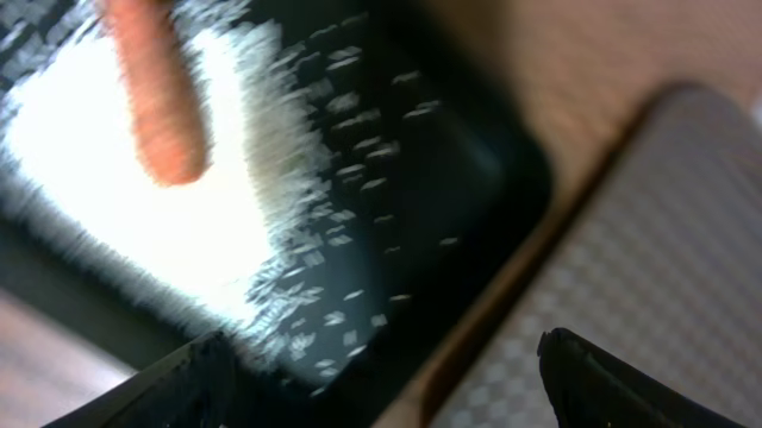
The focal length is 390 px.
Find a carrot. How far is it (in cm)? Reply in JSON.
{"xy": [168, 126], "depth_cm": 14.8}
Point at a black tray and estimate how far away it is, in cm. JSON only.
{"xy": [467, 192], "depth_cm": 21.5}
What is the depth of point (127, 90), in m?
0.146
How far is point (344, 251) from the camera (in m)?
0.202
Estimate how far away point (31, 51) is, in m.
0.157
